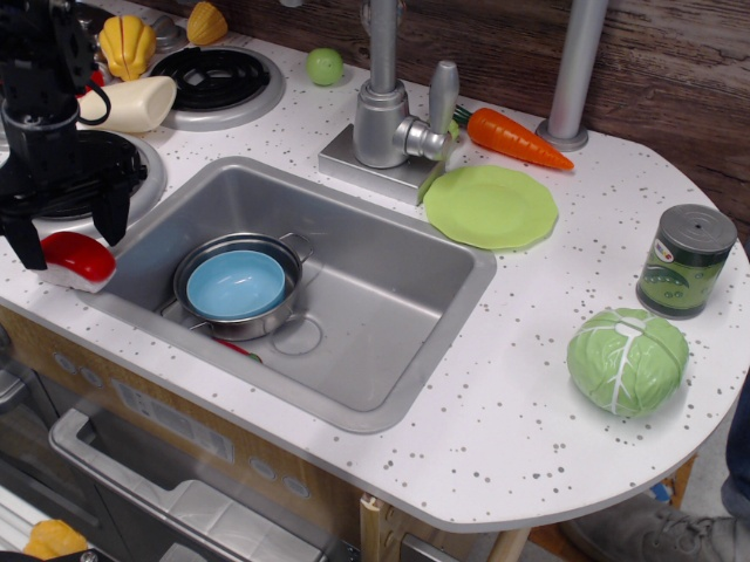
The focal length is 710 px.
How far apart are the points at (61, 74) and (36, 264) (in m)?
0.131
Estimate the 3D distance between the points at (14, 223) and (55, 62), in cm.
10.4
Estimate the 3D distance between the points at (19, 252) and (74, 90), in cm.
11.2
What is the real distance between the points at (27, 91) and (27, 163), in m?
0.054
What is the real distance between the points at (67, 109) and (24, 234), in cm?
8.5
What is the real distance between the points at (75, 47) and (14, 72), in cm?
3.4
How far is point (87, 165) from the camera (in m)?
0.442
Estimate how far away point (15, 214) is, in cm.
42.4
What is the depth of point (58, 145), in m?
0.411
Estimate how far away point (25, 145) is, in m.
0.410
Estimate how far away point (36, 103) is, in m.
0.388
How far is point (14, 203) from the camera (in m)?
0.425
